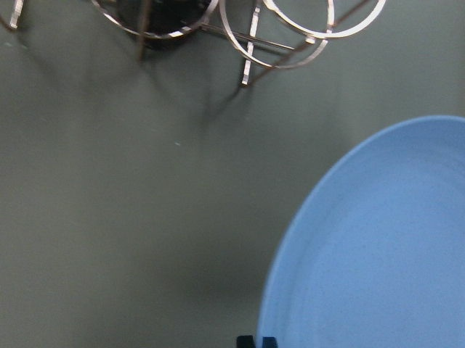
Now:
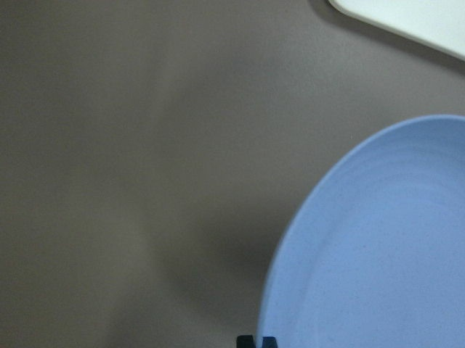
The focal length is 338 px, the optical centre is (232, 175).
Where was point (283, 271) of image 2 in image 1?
moved
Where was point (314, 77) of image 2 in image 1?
out of view
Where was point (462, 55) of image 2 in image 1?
out of view
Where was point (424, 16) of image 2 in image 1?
out of view
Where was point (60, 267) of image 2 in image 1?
out of view
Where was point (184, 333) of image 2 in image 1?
out of view
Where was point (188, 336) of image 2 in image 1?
out of view
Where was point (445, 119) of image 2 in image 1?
moved
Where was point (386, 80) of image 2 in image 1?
out of view
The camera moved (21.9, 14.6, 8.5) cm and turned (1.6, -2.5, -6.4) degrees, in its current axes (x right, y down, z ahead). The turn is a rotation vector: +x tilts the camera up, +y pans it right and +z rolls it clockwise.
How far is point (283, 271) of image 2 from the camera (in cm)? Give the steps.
Match in image 1: it moved, so can't triangulate
Estimated depth ≈ 16.9 cm
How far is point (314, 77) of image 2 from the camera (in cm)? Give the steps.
Match in image 1: out of view, so can't triangulate
Estimated depth ≈ 27.7 cm
